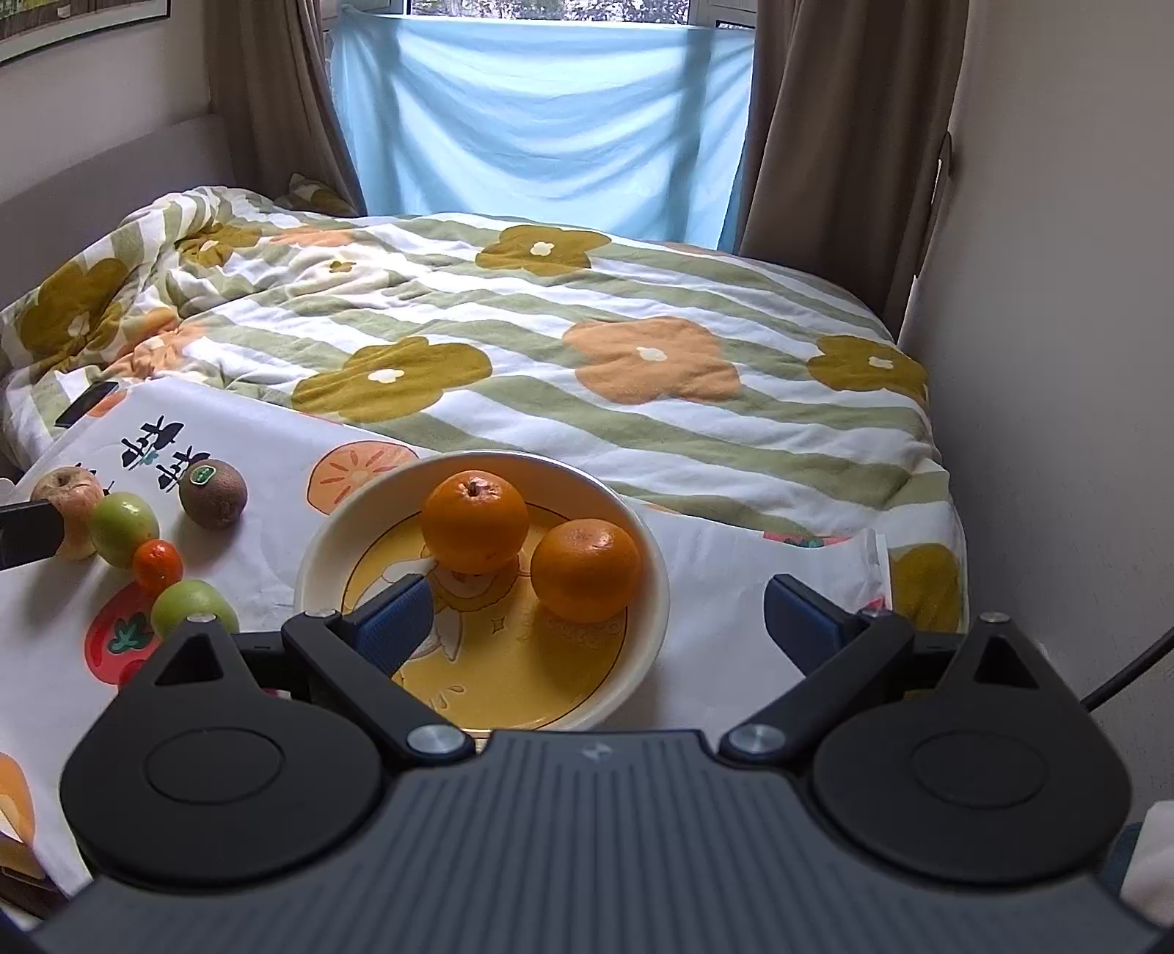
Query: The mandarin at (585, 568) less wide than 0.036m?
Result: no
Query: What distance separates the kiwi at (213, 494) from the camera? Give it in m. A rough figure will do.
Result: 0.30m
